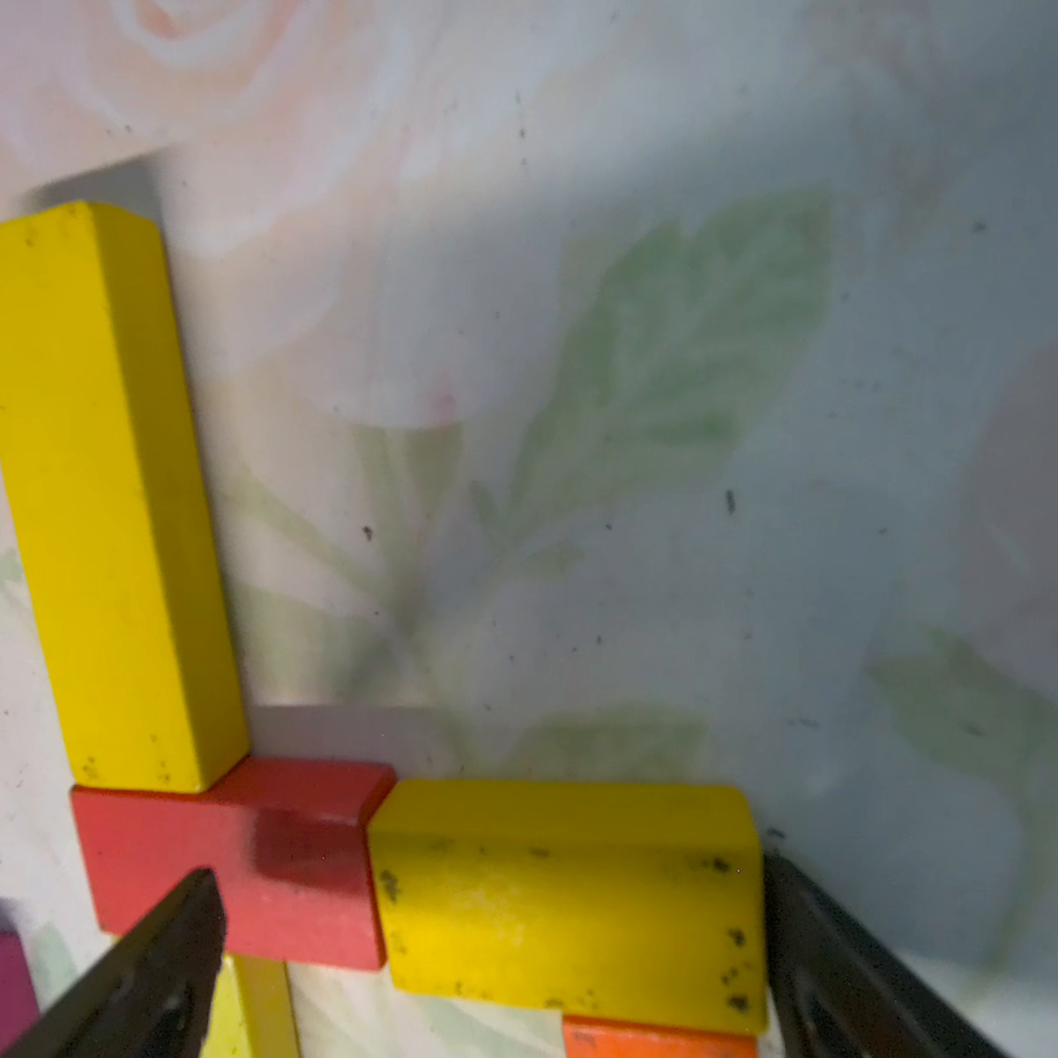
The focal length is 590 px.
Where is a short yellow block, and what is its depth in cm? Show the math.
Pixel: (571, 906)
Opposite edges: (377, 903), (763, 912)
Apparent span = √((763 − 377)² + (912 − 903)²) = 386 px
Physical span ≈ 5.8 cm
Distance = focal length × physical span ÷ apparent span = 590 × 5.8 ÷ 386 = 8.9 cm
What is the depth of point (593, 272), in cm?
8.5
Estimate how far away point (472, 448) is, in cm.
9.5
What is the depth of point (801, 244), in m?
0.078
